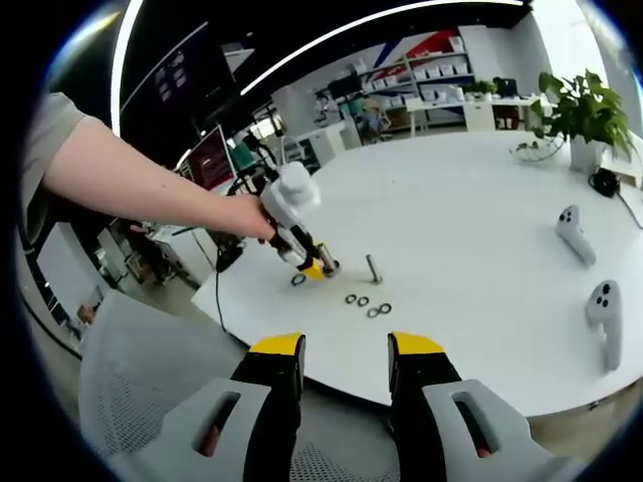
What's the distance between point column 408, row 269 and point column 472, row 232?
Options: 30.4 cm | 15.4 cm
15.4 cm
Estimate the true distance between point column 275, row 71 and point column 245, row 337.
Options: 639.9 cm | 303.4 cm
639.9 cm
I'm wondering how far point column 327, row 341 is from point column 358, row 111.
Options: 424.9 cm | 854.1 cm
424.9 cm
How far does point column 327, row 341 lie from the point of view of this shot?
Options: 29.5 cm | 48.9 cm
29.5 cm
